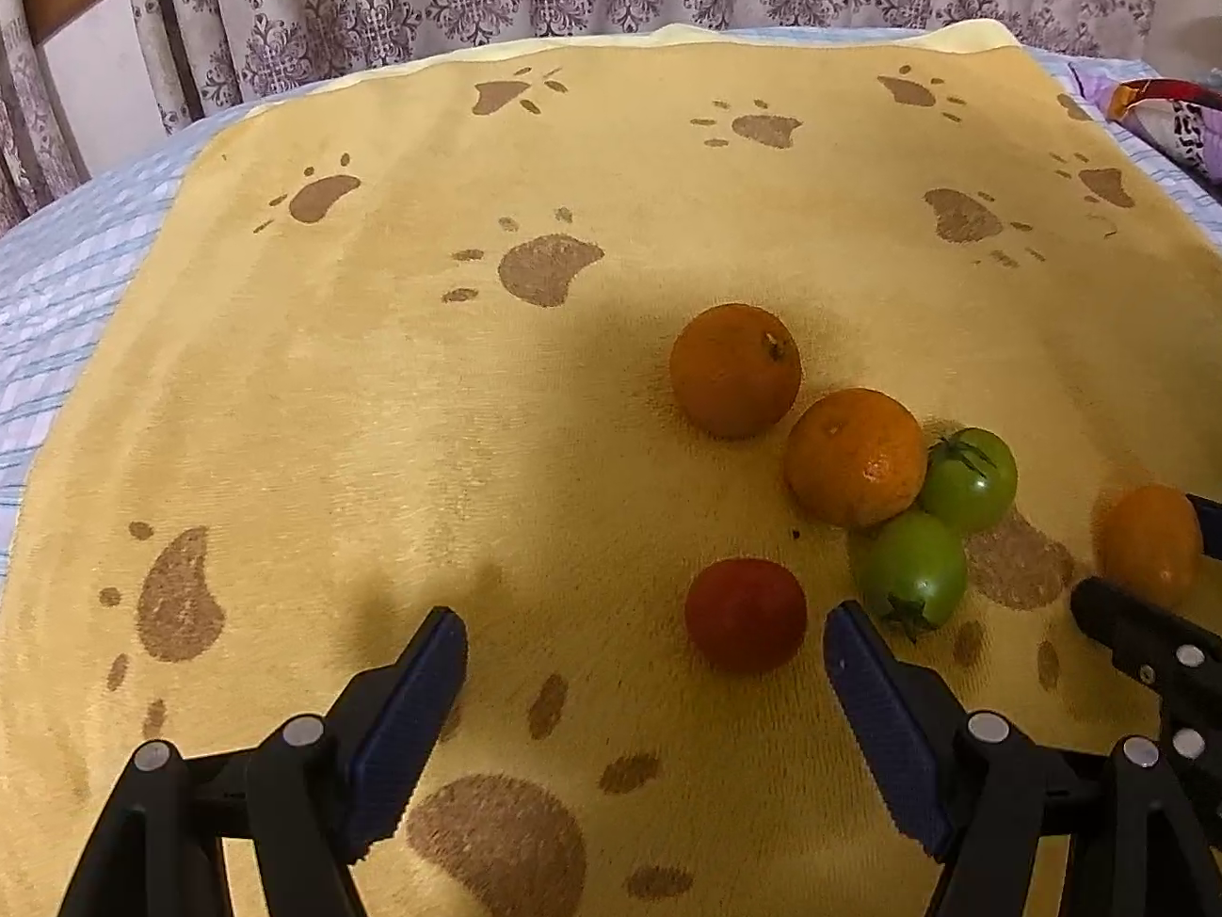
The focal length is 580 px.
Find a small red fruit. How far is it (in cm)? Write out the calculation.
Location: (747, 608)
Endpoints: (684, 615), (806, 615)
Size in pixels = 806 - 684 = 122 px
True size ≈ 2.7 cm
Distance = focal length × true size / size in pixels = 580 × 2.7 / 122 = 12.8 cm
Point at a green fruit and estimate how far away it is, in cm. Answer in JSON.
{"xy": [910, 574], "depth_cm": 12.4}
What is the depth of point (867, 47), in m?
0.33
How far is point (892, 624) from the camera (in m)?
0.13
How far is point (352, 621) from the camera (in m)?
0.13
